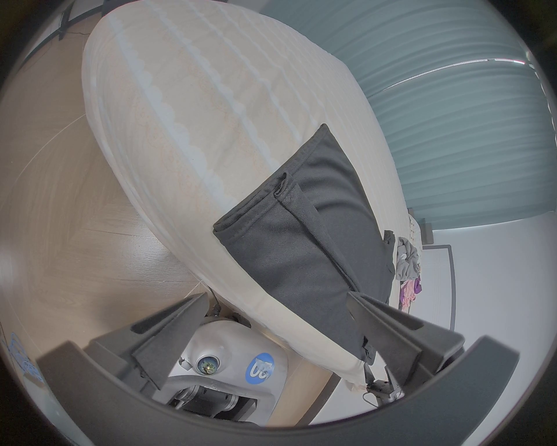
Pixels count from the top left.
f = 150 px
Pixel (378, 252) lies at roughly 0.375 m from the camera.
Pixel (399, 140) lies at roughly 1.103 m from the camera.
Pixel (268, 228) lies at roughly 0.159 m from the camera.
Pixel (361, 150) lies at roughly 0.403 m from the camera.
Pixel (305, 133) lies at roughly 0.224 m from the camera.
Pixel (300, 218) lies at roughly 0.188 m from the camera.
